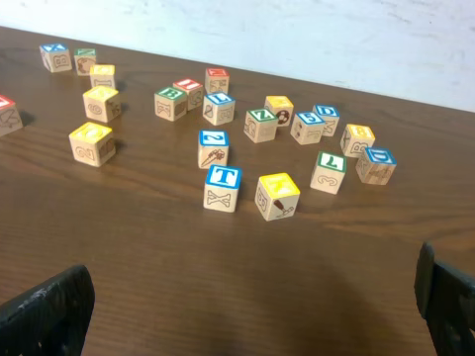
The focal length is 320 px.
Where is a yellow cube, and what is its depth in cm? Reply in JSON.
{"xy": [92, 142], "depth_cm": 30.4}
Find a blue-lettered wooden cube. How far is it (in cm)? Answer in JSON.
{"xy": [213, 144], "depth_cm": 32.6}
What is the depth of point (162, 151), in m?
0.356
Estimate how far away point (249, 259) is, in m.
0.261
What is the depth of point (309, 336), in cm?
21.9
